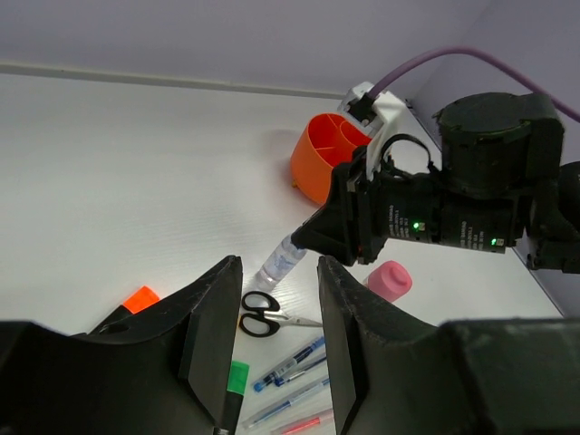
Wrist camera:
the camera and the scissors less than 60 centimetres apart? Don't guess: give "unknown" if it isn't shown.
Yes.
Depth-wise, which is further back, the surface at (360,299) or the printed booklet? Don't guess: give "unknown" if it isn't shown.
unknown
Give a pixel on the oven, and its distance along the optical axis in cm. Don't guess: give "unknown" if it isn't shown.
unknown
